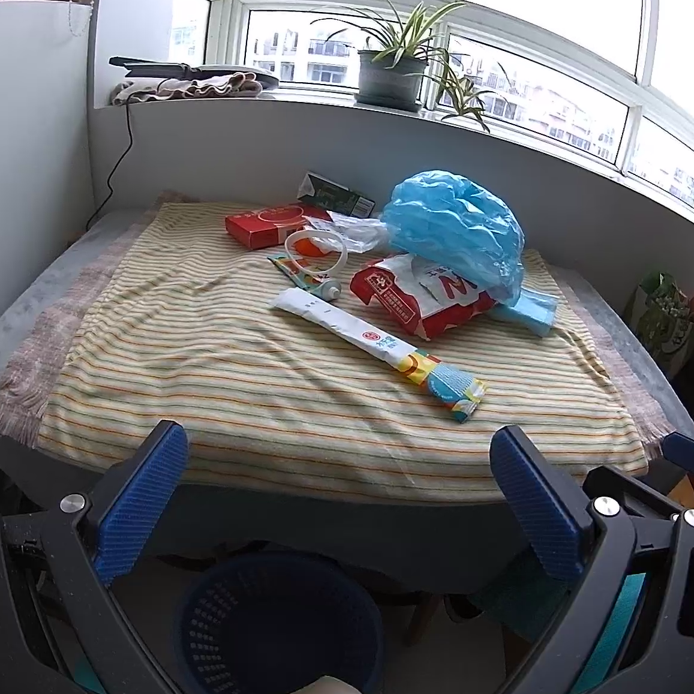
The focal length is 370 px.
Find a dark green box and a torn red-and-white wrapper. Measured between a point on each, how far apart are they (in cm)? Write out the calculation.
Dark green box: at (335, 192), depth ≈ 48.3 cm
Torn red-and-white wrapper: at (418, 297), depth ≈ 32.6 cm
Offset across the image ≈ 17.1 cm
Depth offset = 48.3 - 32.6 = 15.7 cm
Distance = sqrt(offset across the image^2 + depth offset^2) = sqrt(17.1^2 + 15.7^2) = 23.2 cm
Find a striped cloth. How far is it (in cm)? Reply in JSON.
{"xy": [227, 363], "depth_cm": 26.7}
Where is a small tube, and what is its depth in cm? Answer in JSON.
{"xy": [311, 282], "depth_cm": 36.7}
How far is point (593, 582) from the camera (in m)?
0.04
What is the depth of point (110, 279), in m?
0.35
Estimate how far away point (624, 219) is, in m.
0.51
